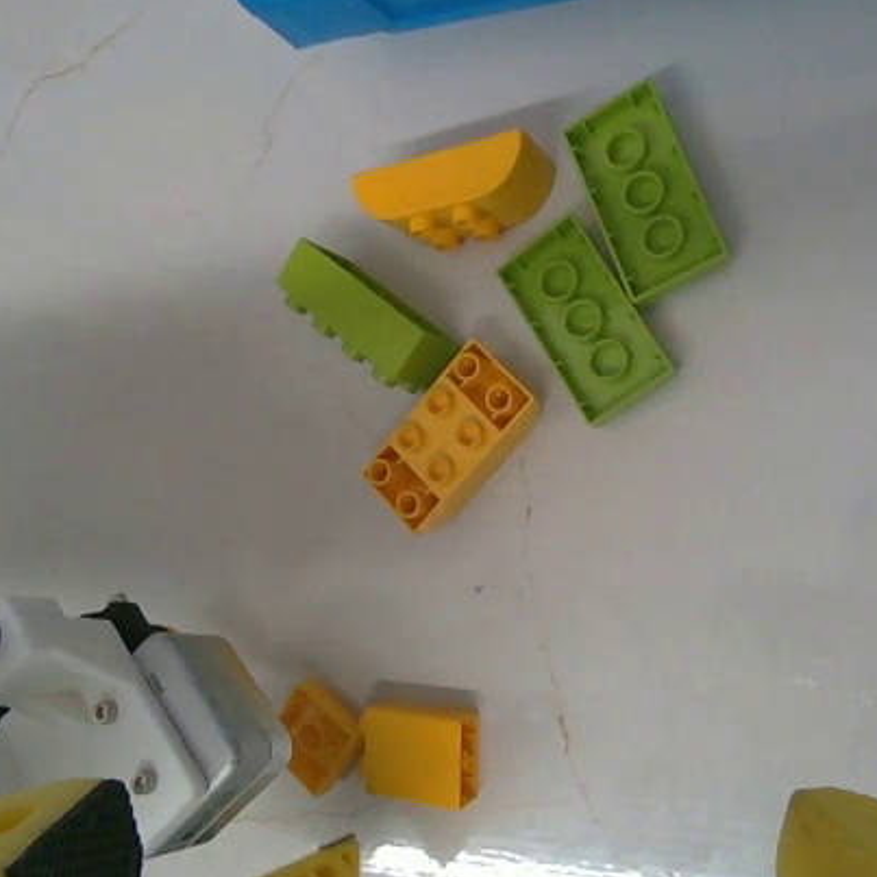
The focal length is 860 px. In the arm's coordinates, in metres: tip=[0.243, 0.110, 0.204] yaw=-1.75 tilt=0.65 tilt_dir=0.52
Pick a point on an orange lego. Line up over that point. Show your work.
Orange lego: at (482, 188)
Where the gripper would land: (724, 633)
Offset right in the image ≈ -0.069 m
Offset up in the image ≈ 0.141 m
Image right, in the arm's axes = (cos(yaw), sin(yaw)) = (cos(-1.75), sin(-1.75)) = (-0.178, -0.984)
Image up, in the arm's axes = (-sin(yaw), cos(yaw)) = (0.984, -0.178)
Move = offset right × image right + offset up × image up = -0.069 × (-0.178, -0.984) + 0.141 × (0.984, -0.178) = (0.151, 0.043) m
Target = tip + move = (0.243, 0.110) + (0.151, 0.043) = (0.394, 0.153) m
Length of the move = √(0.151² + 0.043²) = 0.157 m
Lined up to begin with (within 0.02 m)? 0.157 ≥ 0.02, so no
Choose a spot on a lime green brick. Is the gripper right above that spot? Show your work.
Lime green brick: at (351, 307)
Where the gripper would land: (724, 633)
Offset right in the image ≈ -0.118 m
Offset up in the image ≈ 0.109 m
Image right, in the arm's axes = (cos(yaw), sin(yaw)) = (cos(-1.75), sin(-1.75)) = (-0.178, -0.984)
Image up, in the arm's axes = (-sin(yaw), cos(yaw)) = (0.984, -0.178)
Move = offset right × image right + offset up × image up = -0.118 × (-0.178, -0.984) + 0.109 × (0.984, -0.178) = (0.128, 0.097) m
Target = tip + move = (0.243, 0.110) + (0.128, 0.097) = (0.371, 0.207) m
Length of the move = √(0.128² + 0.097²) = 0.161 m
Lined up (within 0.02 m)? 0.161 ≥ 0.02, so no
